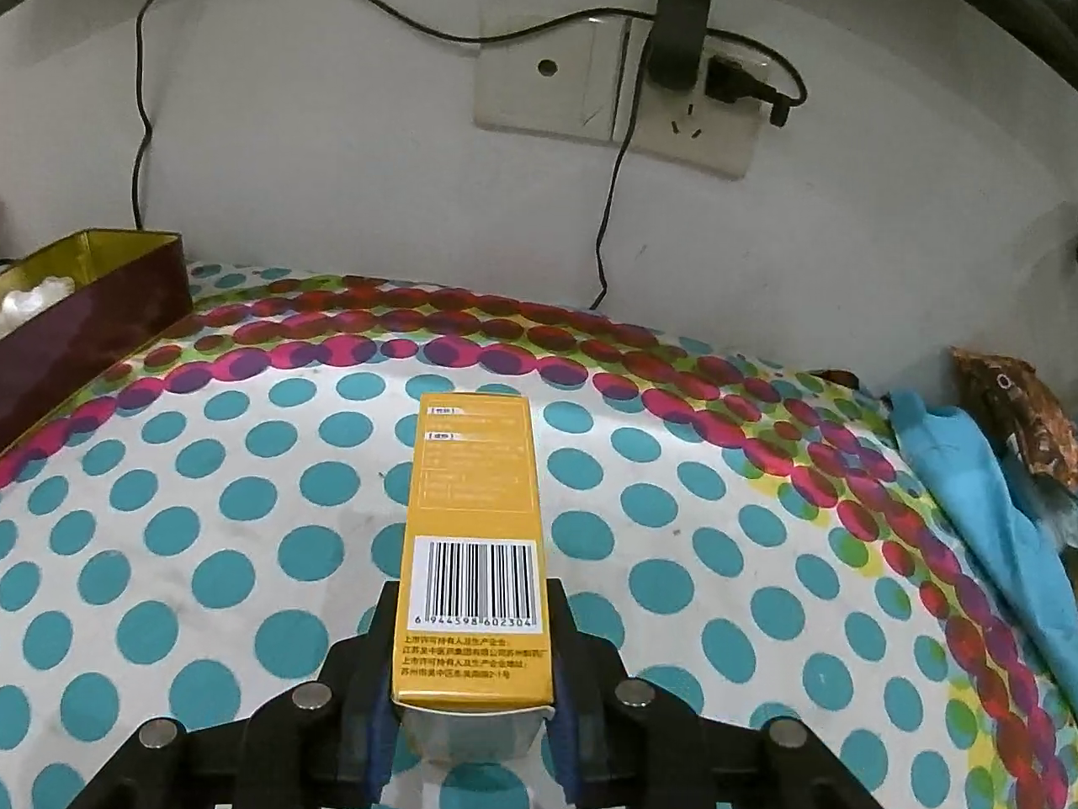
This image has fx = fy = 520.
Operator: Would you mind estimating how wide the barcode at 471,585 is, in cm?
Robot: My estimate is 2.5 centimetres.
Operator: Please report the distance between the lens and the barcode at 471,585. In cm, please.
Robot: Around 9.9 centimetres.
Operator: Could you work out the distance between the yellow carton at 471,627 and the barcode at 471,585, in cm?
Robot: Somewhere around 0.9 centimetres.
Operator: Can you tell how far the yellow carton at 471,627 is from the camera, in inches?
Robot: Looks like 3.6 inches.
